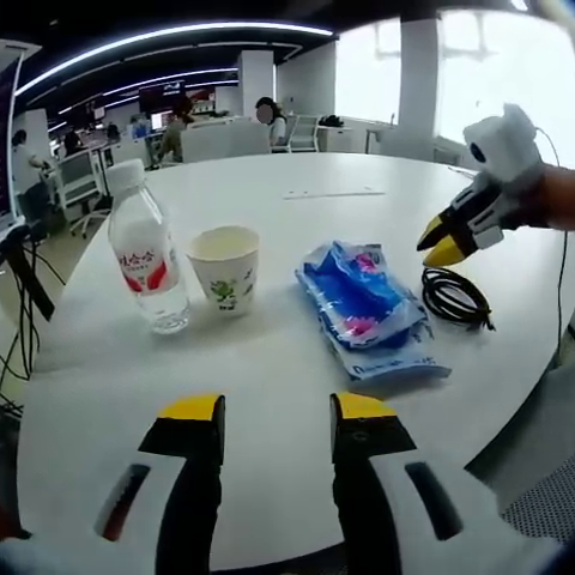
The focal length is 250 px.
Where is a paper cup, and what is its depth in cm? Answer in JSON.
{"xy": [224, 270], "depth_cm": 22.6}
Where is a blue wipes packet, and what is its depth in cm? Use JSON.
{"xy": [364, 304], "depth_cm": 25.0}
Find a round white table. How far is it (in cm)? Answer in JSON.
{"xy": [283, 361], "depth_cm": 23.1}
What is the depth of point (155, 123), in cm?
251.9
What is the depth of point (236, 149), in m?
1.081
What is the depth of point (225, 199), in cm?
56.5
